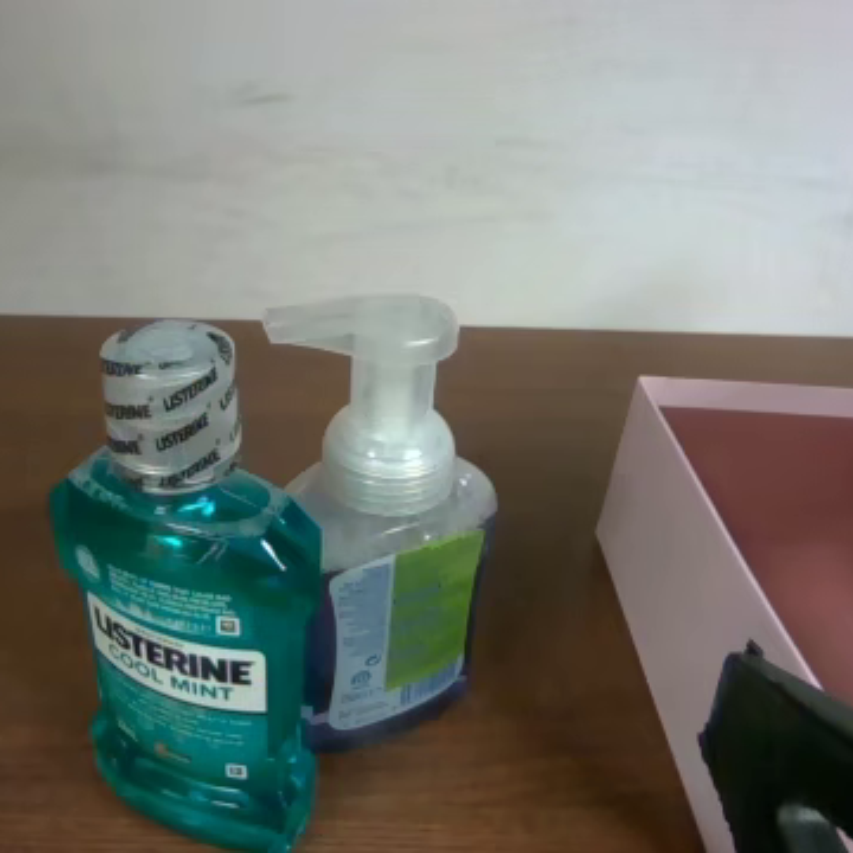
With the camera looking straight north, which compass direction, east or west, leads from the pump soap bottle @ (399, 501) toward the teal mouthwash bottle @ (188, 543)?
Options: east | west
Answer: west
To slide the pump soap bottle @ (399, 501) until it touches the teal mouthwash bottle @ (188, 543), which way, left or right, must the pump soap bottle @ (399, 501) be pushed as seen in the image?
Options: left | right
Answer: left
